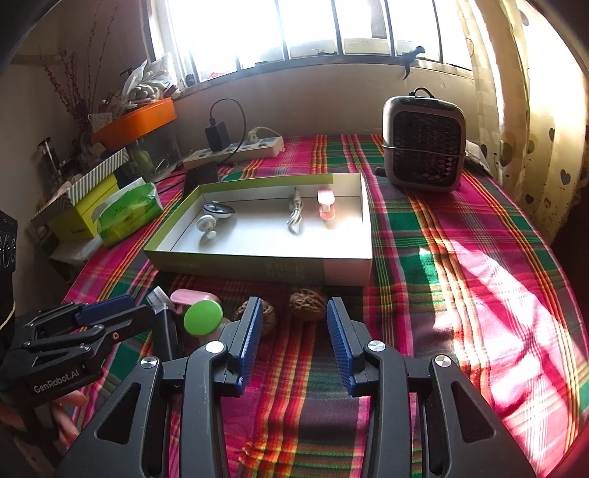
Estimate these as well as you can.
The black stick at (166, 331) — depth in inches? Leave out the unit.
6.1

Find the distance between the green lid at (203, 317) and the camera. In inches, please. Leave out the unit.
6.1

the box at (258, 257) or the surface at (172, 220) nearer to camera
box at (258, 257)

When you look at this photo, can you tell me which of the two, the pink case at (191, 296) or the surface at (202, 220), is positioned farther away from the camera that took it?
surface at (202, 220)

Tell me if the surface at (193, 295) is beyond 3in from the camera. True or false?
True

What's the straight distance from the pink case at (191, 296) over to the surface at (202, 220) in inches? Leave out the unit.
4.6

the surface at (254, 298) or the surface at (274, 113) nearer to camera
surface at (254, 298)

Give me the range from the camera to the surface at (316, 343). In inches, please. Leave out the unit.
6.3

